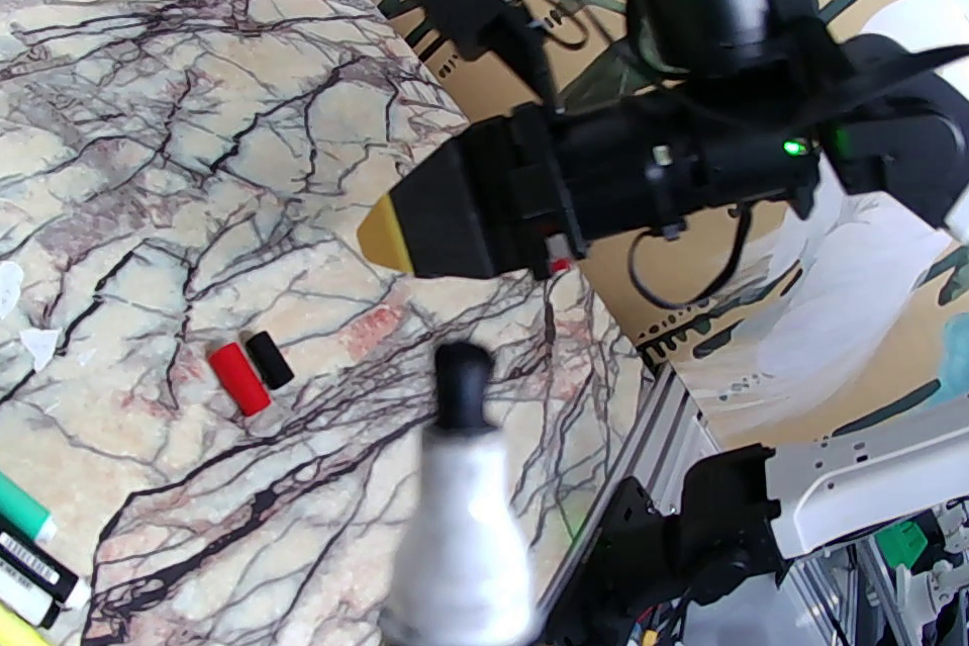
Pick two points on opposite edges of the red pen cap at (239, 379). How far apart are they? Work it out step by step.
Physical span: about 3.9 cm
Opposite edges: (220, 347), (258, 412)
Span in the image = sqrt((258 - 220)^2 + (412 - 347)^2) = 75 px
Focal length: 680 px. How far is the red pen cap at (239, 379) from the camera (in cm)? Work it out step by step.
Depth = focal length * physical span / span in the image = 680 * 3.9 / 75 = 35.4 cm
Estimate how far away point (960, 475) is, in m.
0.317
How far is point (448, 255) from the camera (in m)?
0.270
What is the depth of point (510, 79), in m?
0.690
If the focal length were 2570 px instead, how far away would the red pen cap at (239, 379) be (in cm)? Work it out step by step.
Depth = focal length * physical span / span in the image = 2570 * 3.9 / 75 = 133.6 cm
